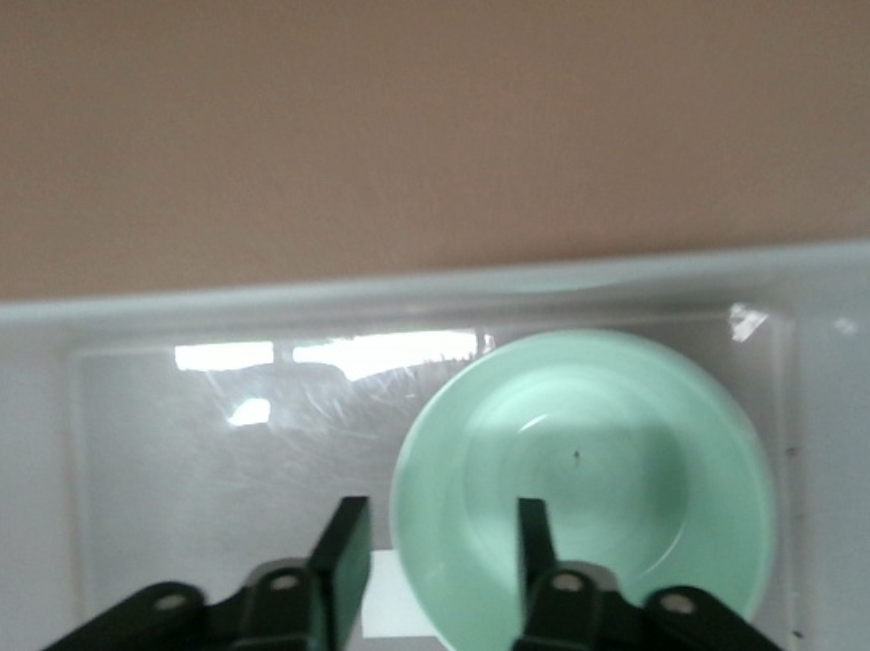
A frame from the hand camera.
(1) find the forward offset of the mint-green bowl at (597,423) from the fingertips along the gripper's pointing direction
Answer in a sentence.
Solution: Moving straight along its axis, the tool tip reaches the level of the mint-green bowl at (597,423) after 8.1 cm.
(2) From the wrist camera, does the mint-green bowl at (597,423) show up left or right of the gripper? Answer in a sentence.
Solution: To grasp the mint-green bowl at (597,423), the jaws have to slide right.
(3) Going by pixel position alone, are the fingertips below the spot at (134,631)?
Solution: No.
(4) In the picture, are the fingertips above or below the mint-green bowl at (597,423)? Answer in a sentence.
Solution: In the picture, the fingertips are below the mint-green bowl at (597,423).
